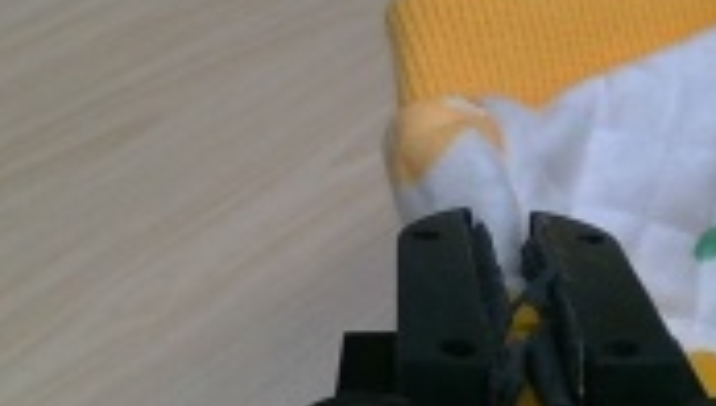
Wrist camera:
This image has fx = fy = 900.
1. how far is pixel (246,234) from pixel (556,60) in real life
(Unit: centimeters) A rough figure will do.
roughly 18 centimeters
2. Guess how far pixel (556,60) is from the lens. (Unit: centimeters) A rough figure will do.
12 centimeters from the camera.
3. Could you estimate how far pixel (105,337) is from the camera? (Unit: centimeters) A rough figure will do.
Roughly 26 centimeters.
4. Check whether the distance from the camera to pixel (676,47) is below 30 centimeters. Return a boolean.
true
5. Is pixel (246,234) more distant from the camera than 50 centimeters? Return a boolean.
false
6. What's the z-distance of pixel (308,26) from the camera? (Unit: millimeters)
Looks like 341 millimeters.
